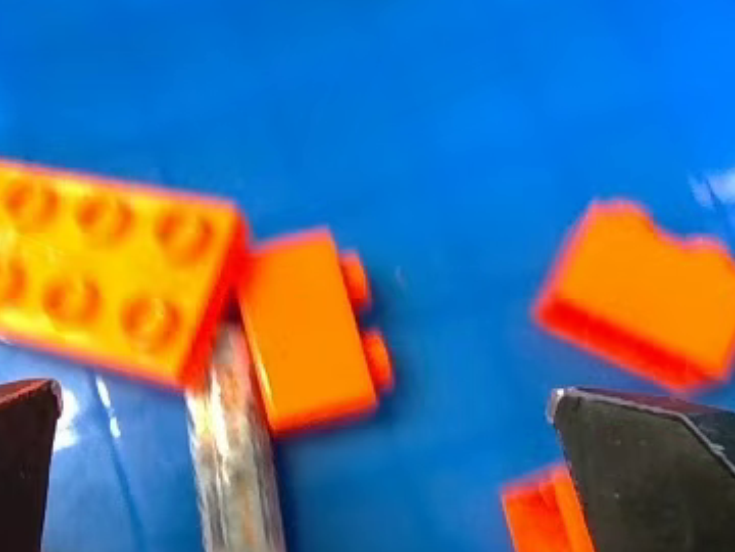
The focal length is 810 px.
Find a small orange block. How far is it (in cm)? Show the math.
Location: (658, 303)
Edge pixels: (621, 364), (678, 240)
Span in the image = √((678 - 621)² + (364 - 240)²) = 136 px
Actual span ≈ 2.2 cm
Distance from the camera = focal length · actual span / span in the image = 810 · 2.2 / 136 = 13.1 cm
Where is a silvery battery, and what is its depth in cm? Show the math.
Location: (227, 426)
Edge pixels: (195, 472), (272, 462)
Span in the image = √((272 - 195)² + (472 - 462)²) = 78 px
Actual span ≈ 1.2 cm
Distance from the camera = focal length · actual span / span in the image = 810 · 1.2 / 78 = 12.5 cm
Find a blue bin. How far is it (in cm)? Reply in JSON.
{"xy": [427, 80], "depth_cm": 15.6}
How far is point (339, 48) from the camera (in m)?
0.159
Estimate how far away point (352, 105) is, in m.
0.156
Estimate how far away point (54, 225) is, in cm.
13.1
